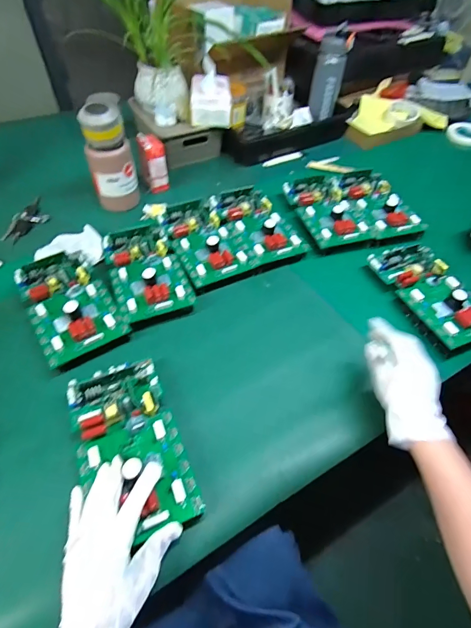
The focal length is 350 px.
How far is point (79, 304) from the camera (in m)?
0.573
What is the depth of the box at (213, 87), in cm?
86.3
